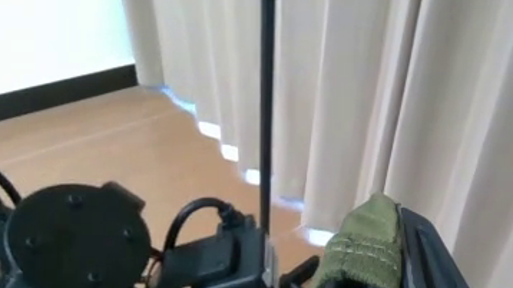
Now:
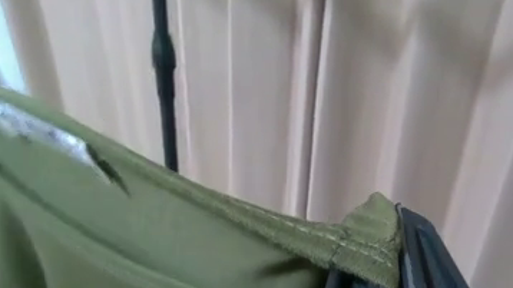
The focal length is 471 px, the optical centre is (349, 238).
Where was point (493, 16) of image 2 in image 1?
out of view
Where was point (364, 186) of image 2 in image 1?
[459, 115]
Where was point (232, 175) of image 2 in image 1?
[323, 97]
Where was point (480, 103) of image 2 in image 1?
out of view
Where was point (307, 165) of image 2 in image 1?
[400, 89]
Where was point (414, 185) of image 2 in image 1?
out of view
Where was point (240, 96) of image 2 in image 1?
[338, 11]
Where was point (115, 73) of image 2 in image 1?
out of view
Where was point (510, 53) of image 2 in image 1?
out of view
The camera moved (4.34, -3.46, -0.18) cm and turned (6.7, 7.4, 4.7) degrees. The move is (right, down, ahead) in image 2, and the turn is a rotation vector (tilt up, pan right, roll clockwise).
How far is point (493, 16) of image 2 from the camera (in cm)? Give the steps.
Match in image 1: out of view, so can't triangulate
Estimated depth ≈ 61.8 cm
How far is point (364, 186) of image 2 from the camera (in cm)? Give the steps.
Match in image 1: (459, 115)
Lens distortion: small
With the camera's turn undone = (459, 115) rotated by (-6.7, -7.4, -4.7) degrees = (387, 168)
Shift in x = 387 - 364 = 23 px
Pixels from centre = 387 - 349 = 38 px
Depth = (focal length × move right - pixels from centre × move ahead) / shift = (471 × 4.34 - 38 × (-0.18)) / 23 = (2044.14 - (-6.84)) / 23 = 2050.98 / 23 = 89.2 cm
